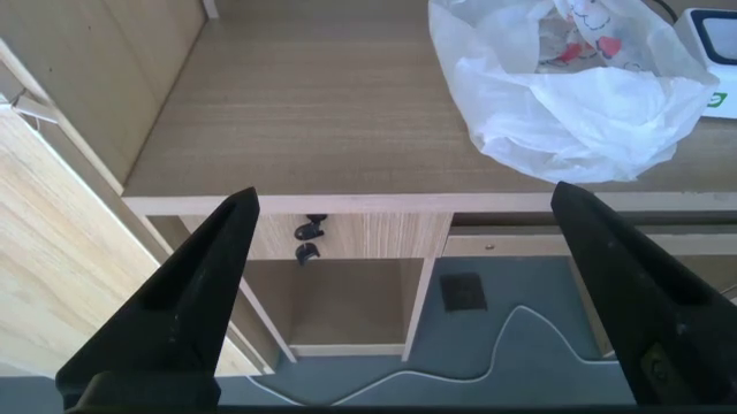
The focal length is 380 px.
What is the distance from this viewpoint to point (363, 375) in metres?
0.905

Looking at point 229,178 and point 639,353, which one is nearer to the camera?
point 639,353

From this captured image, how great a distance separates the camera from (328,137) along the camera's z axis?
0.387 m

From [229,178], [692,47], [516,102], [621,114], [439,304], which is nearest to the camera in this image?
[621,114]

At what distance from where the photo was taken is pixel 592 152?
305 mm

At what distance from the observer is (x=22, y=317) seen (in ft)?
1.731

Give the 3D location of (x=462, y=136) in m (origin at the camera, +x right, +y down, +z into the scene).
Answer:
(0.095, -0.083, 0.390)

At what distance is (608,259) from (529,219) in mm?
370

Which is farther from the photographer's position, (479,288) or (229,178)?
(479,288)

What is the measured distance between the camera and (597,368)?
0.909m

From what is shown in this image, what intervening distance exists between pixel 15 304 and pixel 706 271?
1067 millimetres

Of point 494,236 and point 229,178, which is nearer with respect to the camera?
point 229,178

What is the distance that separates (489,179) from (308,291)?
0.635 m

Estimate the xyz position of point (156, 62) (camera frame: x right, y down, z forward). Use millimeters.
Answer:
(-232, -167, 403)

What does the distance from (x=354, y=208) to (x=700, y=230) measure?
0.394m

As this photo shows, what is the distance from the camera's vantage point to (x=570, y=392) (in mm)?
886

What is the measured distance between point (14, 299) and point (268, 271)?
341mm

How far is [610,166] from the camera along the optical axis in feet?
1.005

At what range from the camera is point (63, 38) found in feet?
0.924

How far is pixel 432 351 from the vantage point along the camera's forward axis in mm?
937

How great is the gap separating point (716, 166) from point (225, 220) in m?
0.477

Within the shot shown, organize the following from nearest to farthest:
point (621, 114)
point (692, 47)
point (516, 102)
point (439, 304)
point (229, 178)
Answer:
point (621, 114) → point (516, 102) → point (229, 178) → point (692, 47) → point (439, 304)

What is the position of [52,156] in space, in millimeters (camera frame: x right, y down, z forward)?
(-246, -47, 288)
